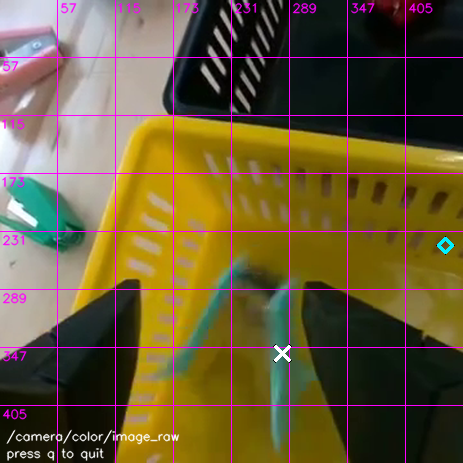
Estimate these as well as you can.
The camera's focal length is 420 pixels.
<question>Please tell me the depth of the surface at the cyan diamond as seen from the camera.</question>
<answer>Relative to the camera, the surface at the cyan diamond sits at a depth of 12.5 centimetres.</answer>
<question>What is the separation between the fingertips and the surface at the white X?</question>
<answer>Straight-line range from the fingertips to the surface at the white X: 4.4 centimetres.</answer>
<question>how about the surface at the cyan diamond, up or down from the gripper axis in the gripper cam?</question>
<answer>For the fingers to point right at the surface at the cyan diamond, the wrist-cam view says move up.</answer>
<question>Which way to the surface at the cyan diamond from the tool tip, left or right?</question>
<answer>To grasp the surface at the cyan diamond, the jaws have to slide right.</answer>
